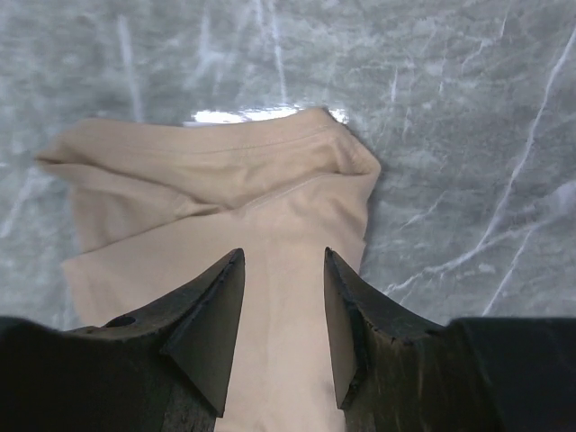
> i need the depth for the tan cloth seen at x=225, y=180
9.4 inches
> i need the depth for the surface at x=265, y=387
10.7 inches
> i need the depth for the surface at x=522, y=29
6.9 inches
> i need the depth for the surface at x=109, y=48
9.5 inches
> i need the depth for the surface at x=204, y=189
9.7 inches
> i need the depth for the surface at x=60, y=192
11.2 inches
